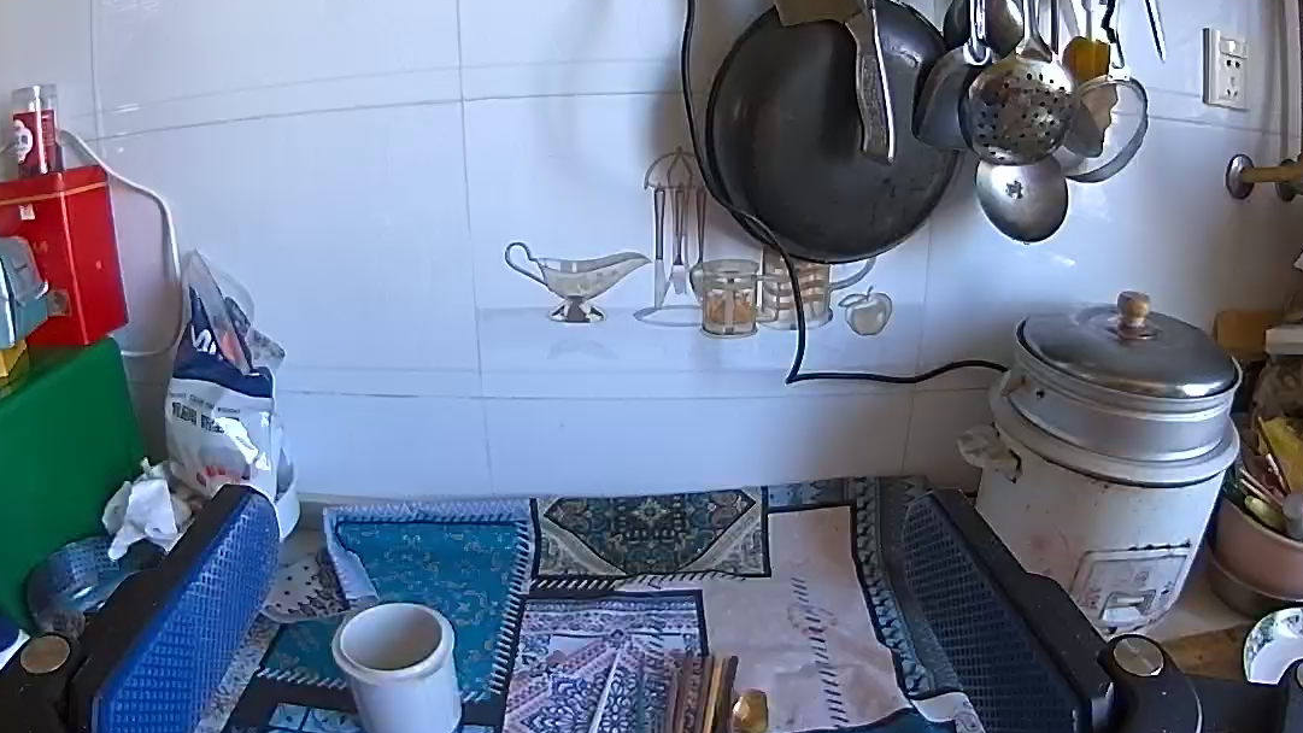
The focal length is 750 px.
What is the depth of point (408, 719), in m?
0.474
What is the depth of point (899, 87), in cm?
54.2
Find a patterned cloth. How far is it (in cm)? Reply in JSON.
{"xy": [669, 533], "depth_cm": 73.8}
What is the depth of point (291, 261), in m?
0.711
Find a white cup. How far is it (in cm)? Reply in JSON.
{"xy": [395, 648], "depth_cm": 52.1}
